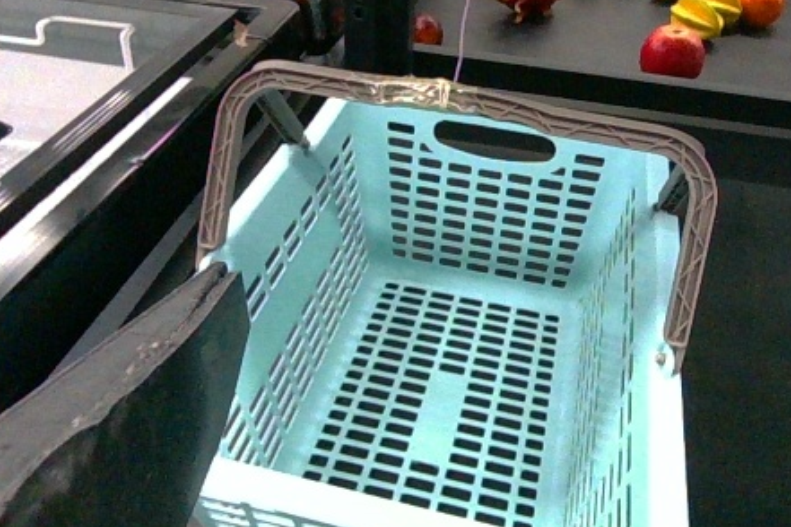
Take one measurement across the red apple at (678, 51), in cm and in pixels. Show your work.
Real size: about 9.2 cm
Endpoints: (642, 46), (703, 55)
Size in the image = sqrt((703 - 642)^2 + (55 - 46)^2) = 62 px
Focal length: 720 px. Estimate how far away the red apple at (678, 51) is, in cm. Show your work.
Depth = focal length * real size / size in the image = 720 * 9.2 / 62 = 106.8 cm
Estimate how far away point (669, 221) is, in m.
0.499
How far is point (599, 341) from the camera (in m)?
0.565
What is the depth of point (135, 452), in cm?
7.3
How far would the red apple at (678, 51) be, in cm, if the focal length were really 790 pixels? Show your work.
Depth = focal length * real size / size in the image = 790 * 9.2 / 62 = 117.2 cm
